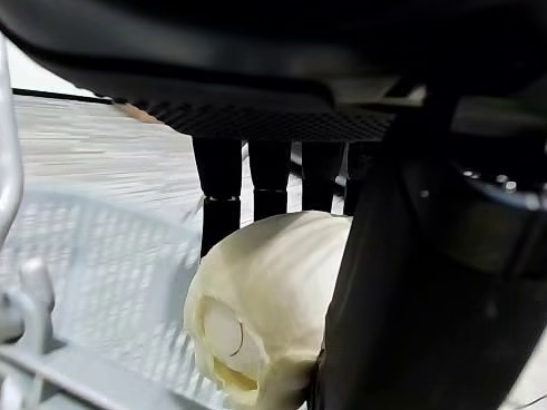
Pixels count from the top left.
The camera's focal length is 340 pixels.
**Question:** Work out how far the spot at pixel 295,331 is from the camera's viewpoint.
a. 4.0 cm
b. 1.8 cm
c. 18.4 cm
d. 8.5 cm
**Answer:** d.

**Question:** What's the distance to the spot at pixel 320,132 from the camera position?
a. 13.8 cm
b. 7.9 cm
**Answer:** b.

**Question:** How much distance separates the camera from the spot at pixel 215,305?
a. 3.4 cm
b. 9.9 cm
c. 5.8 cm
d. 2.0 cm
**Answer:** b.

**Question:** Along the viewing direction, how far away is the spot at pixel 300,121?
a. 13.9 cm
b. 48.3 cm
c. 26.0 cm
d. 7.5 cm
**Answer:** d.

